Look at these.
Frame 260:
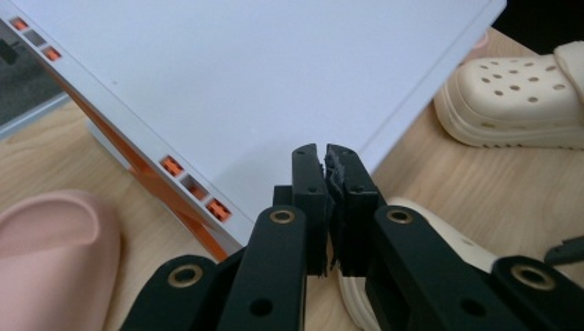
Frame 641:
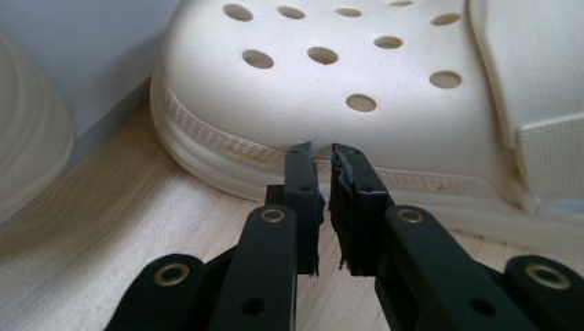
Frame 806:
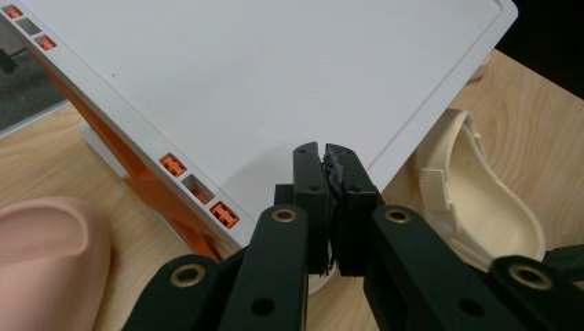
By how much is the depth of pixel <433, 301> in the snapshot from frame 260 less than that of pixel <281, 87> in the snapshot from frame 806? 86 millimeters
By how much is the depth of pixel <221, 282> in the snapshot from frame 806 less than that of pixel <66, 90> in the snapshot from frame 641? 73 millimeters
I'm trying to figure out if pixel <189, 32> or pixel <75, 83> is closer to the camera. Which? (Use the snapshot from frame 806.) pixel <75, 83>
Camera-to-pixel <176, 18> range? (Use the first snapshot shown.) approx. 157 millimeters
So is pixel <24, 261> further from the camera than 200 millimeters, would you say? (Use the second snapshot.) nope
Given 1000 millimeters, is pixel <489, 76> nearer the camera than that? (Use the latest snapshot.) yep
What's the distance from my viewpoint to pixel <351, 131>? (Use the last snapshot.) approx. 129 millimeters
